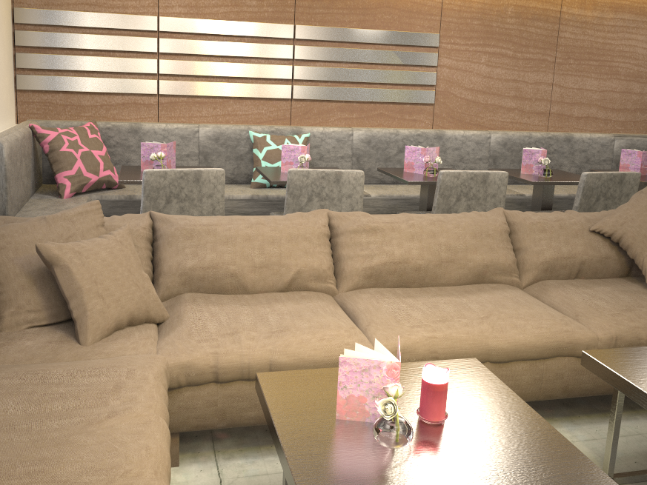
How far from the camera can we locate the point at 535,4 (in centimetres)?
477

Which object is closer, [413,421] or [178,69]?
[413,421]

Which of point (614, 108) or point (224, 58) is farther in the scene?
point (614, 108)

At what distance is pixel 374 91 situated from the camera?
182 inches

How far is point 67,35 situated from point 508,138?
3.12 meters

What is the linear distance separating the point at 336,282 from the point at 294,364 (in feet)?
1.92

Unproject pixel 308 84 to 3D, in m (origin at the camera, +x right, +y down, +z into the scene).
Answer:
(-0.10, -1.10, 4.49)

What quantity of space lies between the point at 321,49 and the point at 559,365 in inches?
113

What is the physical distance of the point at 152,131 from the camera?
4.13 meters

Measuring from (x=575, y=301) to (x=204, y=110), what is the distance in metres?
2.76

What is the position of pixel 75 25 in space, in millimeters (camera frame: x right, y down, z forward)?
(-1561, -1363, 3995)

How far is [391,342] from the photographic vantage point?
212 cm

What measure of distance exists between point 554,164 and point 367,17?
1.80 meters

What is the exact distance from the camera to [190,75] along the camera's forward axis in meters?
4.27

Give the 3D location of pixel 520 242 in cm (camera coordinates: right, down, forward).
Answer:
(83, 0, 279)

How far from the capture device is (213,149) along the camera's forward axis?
14.0 ft

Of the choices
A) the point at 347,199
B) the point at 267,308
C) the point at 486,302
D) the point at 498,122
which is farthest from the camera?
the point at 498,122

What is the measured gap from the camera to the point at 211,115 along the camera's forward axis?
4375 mm

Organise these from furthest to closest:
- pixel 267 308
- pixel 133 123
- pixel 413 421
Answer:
1. pixel 133 123
2. pixel 267 308
3. pixel 413 421

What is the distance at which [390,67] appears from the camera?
4.61 meters

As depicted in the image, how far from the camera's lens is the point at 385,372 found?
5.10 ft

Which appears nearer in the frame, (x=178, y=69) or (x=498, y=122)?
(x=178, y=69)

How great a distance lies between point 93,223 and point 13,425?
2.83ft
